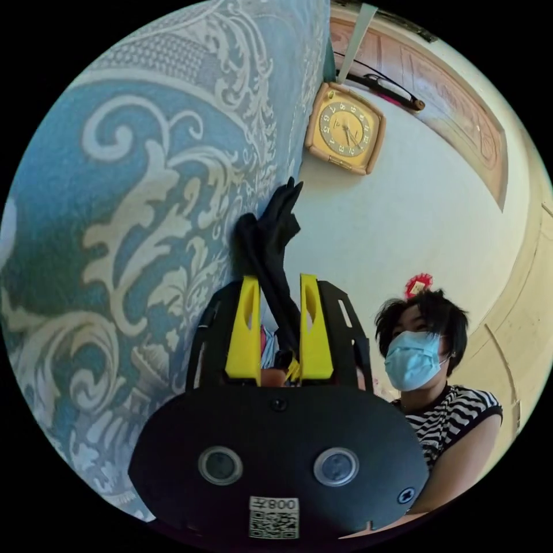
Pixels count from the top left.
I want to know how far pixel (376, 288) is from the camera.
From the look of it, pixel (376, 288) is 106.8 centimetres from the camera.

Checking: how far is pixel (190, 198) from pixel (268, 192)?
As the crow flies, pixel (190, 198) to pixel (268, 192) is 22.2 centimetres.

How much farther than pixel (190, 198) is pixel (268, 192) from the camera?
The front-to-back separation from pixel (190, 198) back to pixel (268, 192) is 18.9 centimetres.

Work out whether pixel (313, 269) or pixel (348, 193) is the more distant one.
Of pixel (313, 269) and pixel (348, 193), the more remote from the camera is pixel (313, 269).

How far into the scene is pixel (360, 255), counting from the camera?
In camera coordinates, pixel (360, 255) has a depth of 95.0 centimetres.

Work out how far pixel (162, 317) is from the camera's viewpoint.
From the lens, pixel (162, 317) is about 6.9 centimetres away.

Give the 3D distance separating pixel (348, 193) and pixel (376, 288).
distance from pixel (348, 193) to pixel (376, 288) is roughly 70.7 centimetres

